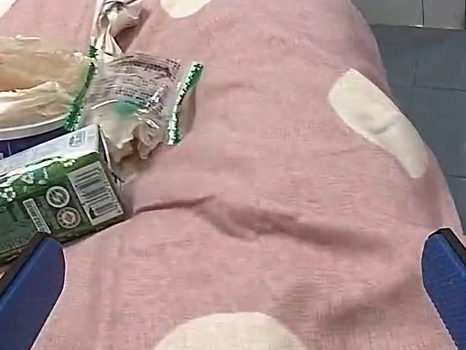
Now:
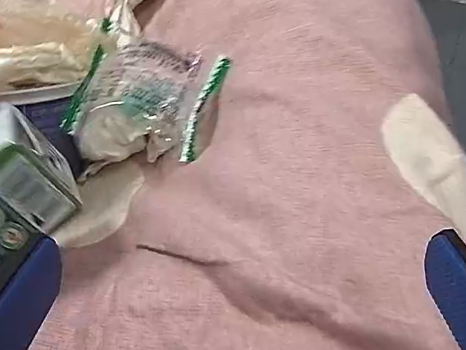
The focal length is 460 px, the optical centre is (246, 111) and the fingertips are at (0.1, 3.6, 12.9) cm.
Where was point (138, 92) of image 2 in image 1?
[129, 91]
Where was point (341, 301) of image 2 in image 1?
[305, 208]
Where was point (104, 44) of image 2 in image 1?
[94, 63]
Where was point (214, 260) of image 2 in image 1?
[201, 197]
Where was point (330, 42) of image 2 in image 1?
[281, 38]
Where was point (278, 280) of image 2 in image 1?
[254, 200]
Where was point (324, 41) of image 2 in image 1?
[276, 38]
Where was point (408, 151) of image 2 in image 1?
[352, 111]
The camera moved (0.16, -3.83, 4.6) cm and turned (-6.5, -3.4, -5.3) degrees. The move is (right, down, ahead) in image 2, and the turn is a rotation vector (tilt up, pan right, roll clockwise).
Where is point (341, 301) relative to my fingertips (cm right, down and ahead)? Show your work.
Same point in image 1: (305, 208)
Lens distortion: too large to triangulate
Depth ≈ 13.2 cm
Right of the camera ≈ 3.0 cm
Down from the camera ≈ 5.9 cm
Offset = (right, down, depth) - fingertips = (3.0, 5.9, 13.2) - (0.1, 3.6, 12.9) = (2.9, 2.3, 0.3) cm
If I closed now, would that point be between the fingertips? no
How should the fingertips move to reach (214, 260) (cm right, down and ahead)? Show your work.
Same point in image 1: (201, 197)
Lens distortion: small
Corrected for the turn = (201, 197) rotated by (6.5, 3.4, 5.3) degrees = (224, 141)
Shift in y = 141 - 260 = -119 px
Pixels from centre = 141 - 111 = 30 px
Depth = (focal length · move down - pixels from centre · move ahead) / shift = (460 · (-3.83) - 30 · 4.6) / (-119) = (-1761.8 - 138) / (-119) = -1899.8 / (-119) = 16.0 cm
Right of the camera ≈ -1.2 cm
Down from the camera ≈ 5.4 cm
Offset = (right, down, depth) - fingertips = (-1.2, 5.4, 16.0) - (0.1, 3.6, 12.9) = (-1.3, 1.8, 3.1) cm
If I closed now, would that point be between the fingertips? no
